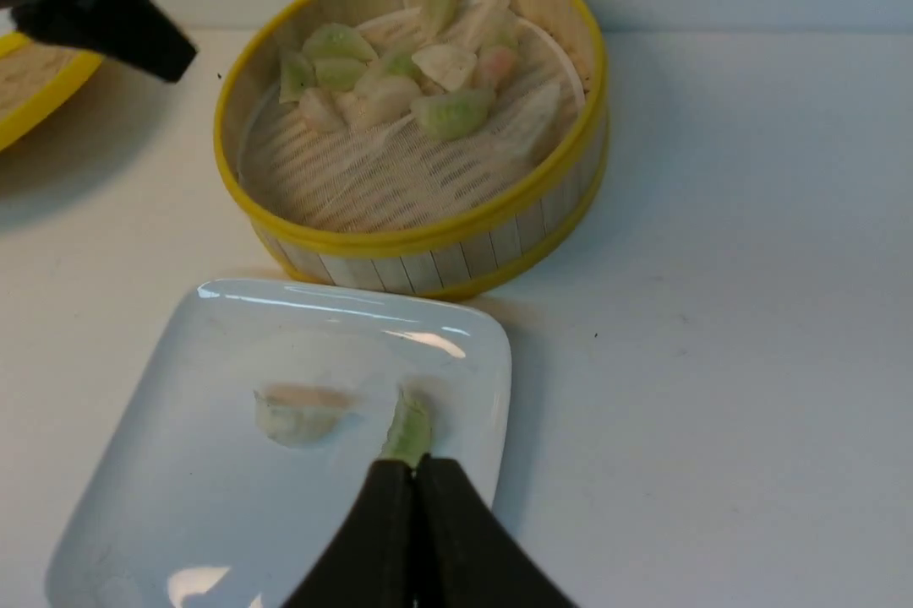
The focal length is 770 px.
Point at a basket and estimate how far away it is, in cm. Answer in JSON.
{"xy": [445, 258], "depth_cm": 45.8}
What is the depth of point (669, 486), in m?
0.399
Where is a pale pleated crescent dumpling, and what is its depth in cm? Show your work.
Position in the image: (452, 115)
Edges: (417, 123), (490, 108)
Span in pixels = √((490 − 417)² + (123 − 108)²) = 75 px
Actual span ≈ 5.0 cm
Depth = focal length × actual span ÷ span in pixels = 770 × 5.0 ÷ 75 = 51.3 cm
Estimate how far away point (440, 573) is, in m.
0.086
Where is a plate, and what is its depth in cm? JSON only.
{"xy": [212, 512], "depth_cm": 45.0}
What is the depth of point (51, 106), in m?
0.581
